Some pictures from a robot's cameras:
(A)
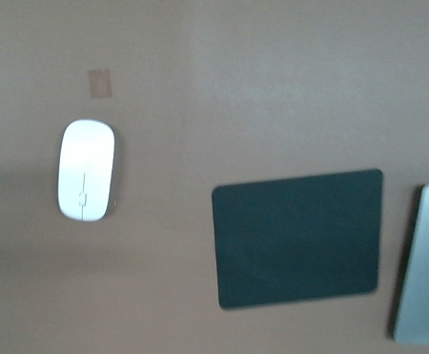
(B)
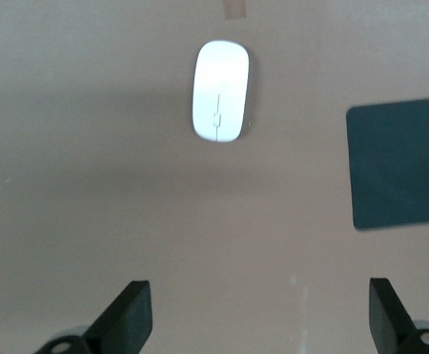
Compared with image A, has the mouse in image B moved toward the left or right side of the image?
Right.
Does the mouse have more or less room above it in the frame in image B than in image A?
Less.
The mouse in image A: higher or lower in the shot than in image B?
Lower.
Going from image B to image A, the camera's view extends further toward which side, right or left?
Right.
